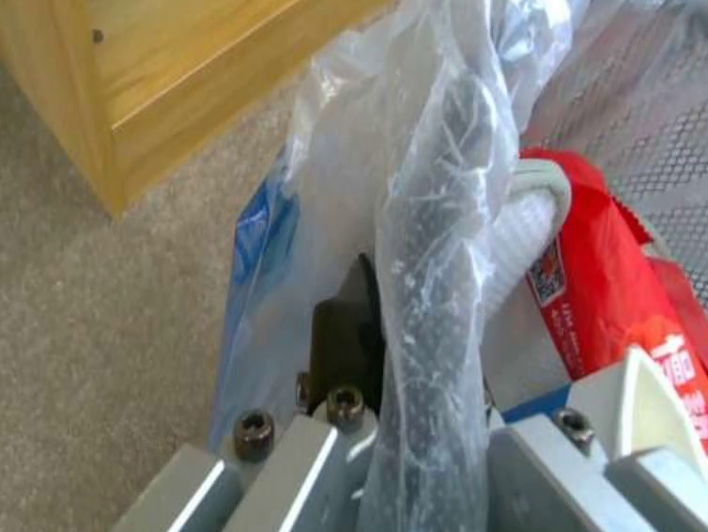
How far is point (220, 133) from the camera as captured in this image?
508mm

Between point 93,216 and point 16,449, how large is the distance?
0.174m

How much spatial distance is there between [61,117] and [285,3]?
0.234 meters

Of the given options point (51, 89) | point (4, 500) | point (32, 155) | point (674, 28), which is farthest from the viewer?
point (32, 155)

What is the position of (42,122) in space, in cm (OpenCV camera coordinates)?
(-32.3, -11.1, 46.2)

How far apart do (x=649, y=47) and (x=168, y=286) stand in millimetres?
396

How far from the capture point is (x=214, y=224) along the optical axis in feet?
1.552

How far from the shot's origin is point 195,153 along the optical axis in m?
0.492

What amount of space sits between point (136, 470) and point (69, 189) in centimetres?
22.4

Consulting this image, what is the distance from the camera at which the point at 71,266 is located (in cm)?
41.8

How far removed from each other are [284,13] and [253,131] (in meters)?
0.101

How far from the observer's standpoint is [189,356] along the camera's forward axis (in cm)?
41.8

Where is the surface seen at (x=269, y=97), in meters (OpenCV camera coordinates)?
(-0.101, -0.149, 0.542)

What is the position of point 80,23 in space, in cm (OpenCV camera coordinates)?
(-18.7, -12.4, 30.8)

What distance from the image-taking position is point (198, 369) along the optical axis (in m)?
0.416

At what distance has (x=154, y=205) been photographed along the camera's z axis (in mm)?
462

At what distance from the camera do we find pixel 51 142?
457 mm

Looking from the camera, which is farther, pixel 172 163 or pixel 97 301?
pixel 172 163

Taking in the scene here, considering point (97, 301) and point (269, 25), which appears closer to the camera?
point (97, 301)

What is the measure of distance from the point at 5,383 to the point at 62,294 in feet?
0.236

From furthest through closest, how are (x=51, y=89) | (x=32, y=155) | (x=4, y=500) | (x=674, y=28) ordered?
(x=32, y=155)
(x=51, y=89)
(x=4, y=500)
(x=674, y=28)

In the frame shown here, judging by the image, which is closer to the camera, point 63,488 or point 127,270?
point 63,488

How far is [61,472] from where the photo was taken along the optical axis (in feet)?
1.170
